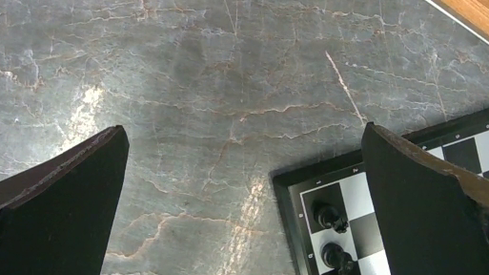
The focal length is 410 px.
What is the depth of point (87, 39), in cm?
29.2
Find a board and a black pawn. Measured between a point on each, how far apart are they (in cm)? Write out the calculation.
Board: at (474, 140), depth ≈ 34.5 cm
Black pawn: at (328, 217), depth ≈ 30.5 cm
Offset in the image plane ≈ 14.0 cm
Depth offset = 34.5 - 30.5 = 4.0 cm
Distance = sqrt(offset in the image plane^2 + depth offset^2) = sqrt(14.0^2 + 4.0^2) = 14.6 cm
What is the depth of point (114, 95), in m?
0.295
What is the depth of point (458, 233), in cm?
8.2
